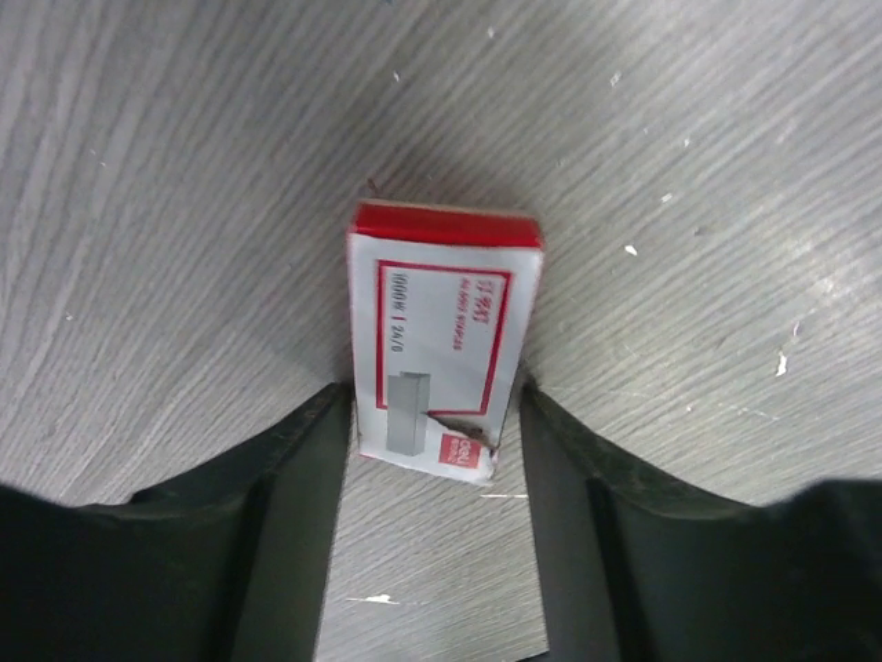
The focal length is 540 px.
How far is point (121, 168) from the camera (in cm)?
10.9
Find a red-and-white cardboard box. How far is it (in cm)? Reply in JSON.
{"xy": [443, 276], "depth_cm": 10.6}
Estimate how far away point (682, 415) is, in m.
0.15
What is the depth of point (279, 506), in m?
0.07
